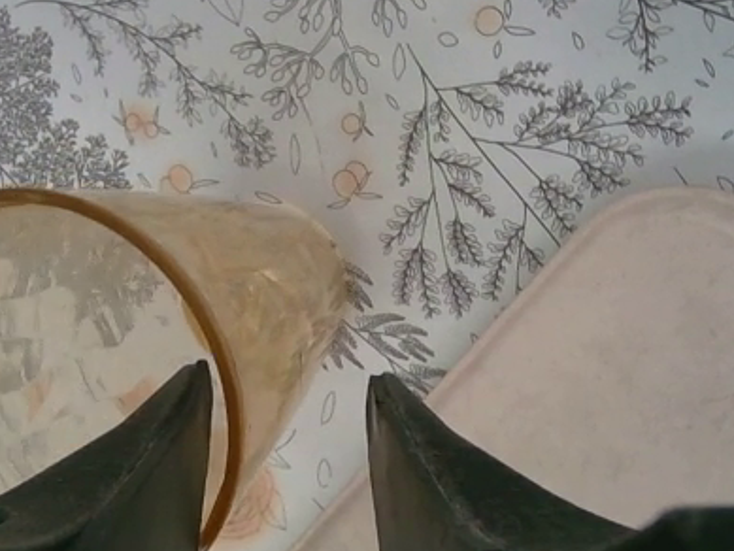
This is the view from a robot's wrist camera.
(1) Quick sanity check: the spot at pixel (142, 95) more than 140 mm out from the camera?
Solution: Yes
(2) Quick sanity check: the spot at pixel (714, 187) more than 500 mm out from the camera?
Solution: No
(3) Quick sanity check: the spot at pixel (568, 208) more than 300 mm out from the camera?
Solution: No
(4) Quick sanity check: the spot at pixel (359, 27) more than 500 mm out from the camera?
Solution: No
